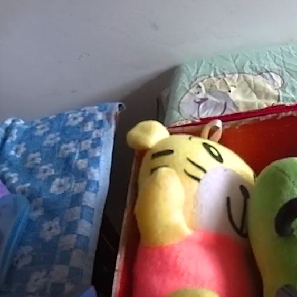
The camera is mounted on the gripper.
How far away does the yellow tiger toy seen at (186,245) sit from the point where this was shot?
It's about 0.229 metres away.
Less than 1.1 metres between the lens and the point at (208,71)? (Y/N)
Y
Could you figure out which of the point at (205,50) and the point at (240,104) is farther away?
Farther: the point at (205,50)
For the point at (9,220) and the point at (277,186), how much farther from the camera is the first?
That's about 0.254 metres.
